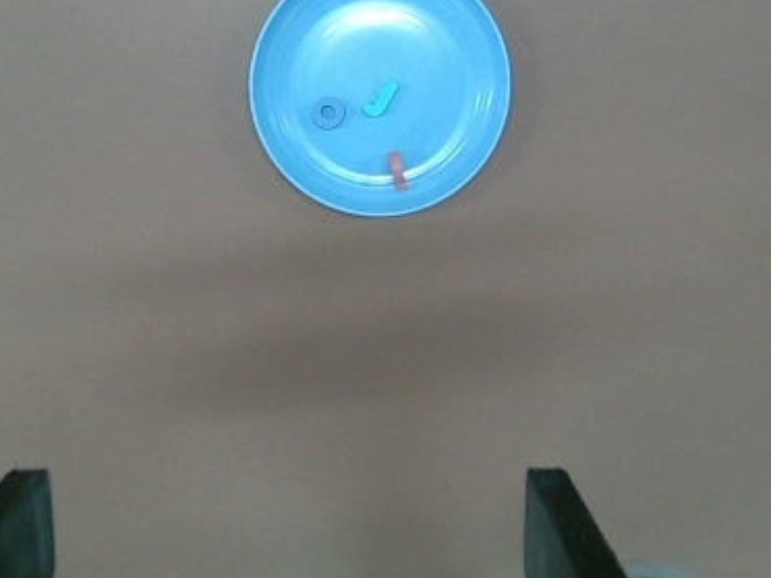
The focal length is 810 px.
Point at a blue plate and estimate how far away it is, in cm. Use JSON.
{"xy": [380, 75], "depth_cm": 62.7}
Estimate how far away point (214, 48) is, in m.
0.63
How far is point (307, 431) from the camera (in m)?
0.69
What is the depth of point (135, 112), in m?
0.64
